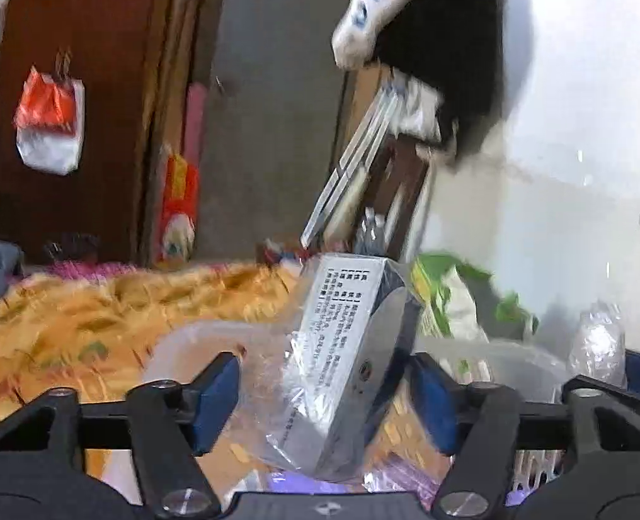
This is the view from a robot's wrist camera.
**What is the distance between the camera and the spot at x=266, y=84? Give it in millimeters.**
2502 mm.

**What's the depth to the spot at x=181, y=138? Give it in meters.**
I'd say 2.509 m.

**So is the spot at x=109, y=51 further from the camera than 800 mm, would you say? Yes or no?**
Yes.

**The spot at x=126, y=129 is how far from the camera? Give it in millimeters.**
2099 mm from the camera.

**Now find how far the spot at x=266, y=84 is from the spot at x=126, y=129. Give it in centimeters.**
Approximately 83.6 cm.

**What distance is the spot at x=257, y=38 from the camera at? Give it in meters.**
Somewhere near 2.394 m.

